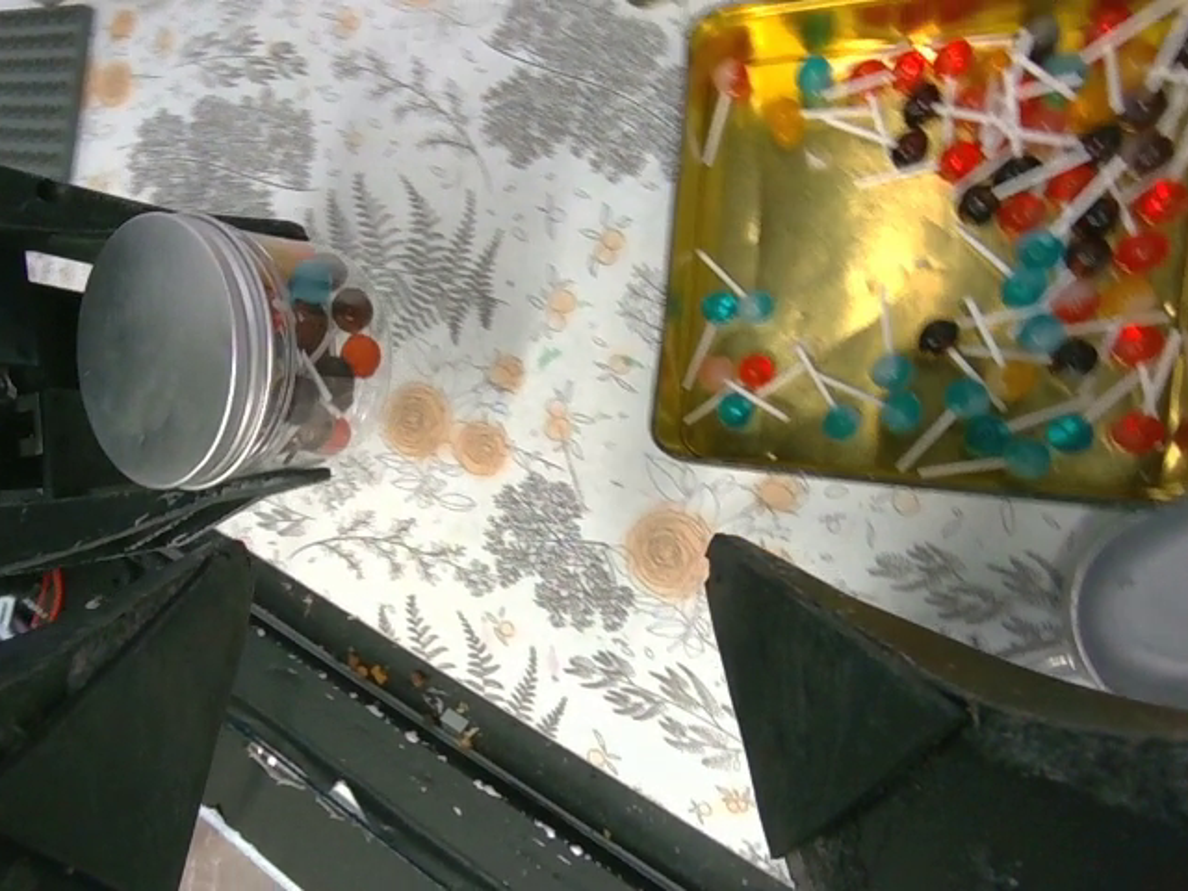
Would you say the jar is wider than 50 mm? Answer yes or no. Yes
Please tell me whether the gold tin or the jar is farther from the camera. The gold tin
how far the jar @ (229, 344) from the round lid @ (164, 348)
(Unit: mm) Roughly 30 mm
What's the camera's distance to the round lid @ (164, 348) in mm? Roughly 233 mm
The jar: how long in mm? Roughly 100 mm
